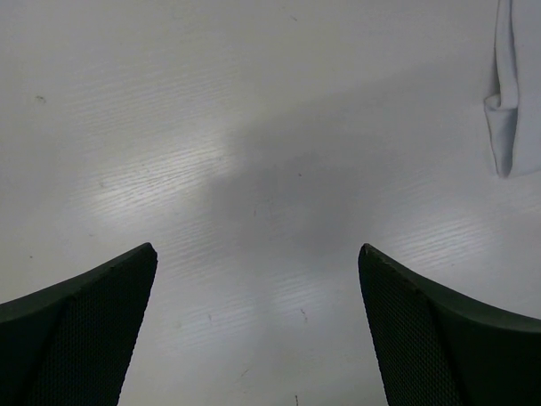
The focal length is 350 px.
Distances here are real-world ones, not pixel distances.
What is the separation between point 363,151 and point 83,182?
24.0 cm

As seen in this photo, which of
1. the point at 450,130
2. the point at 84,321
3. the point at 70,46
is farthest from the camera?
the point at 450,130

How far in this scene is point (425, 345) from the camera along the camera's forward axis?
0.083 m

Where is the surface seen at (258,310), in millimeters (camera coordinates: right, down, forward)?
(-11, 97, 316)

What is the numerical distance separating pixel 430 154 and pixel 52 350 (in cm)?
30.9

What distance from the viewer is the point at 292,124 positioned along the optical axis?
0.974 ft

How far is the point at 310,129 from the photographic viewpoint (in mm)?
298

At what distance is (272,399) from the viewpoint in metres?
0.328

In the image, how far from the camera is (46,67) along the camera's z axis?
0.913ft

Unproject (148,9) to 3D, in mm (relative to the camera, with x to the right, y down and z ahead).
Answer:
(-97, -154, 278)

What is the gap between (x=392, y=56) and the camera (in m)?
0.295

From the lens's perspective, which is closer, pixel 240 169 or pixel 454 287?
pixel 240 169

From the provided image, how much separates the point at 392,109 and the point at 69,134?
0.892ft

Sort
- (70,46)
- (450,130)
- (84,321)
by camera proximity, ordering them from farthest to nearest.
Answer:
(450,130) → (70,46) → (84,321)

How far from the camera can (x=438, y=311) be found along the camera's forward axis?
0.078 metres

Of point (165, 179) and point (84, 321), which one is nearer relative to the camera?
point (84, 321)

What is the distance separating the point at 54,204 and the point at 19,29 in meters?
0.139

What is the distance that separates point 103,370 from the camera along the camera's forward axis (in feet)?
0.331

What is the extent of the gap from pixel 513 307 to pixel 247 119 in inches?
12.15

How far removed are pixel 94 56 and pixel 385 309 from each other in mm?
288

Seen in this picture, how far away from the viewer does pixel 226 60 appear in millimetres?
287

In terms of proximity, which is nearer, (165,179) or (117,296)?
(117,296)

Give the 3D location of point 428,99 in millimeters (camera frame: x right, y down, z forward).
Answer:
(136, -89, 302)
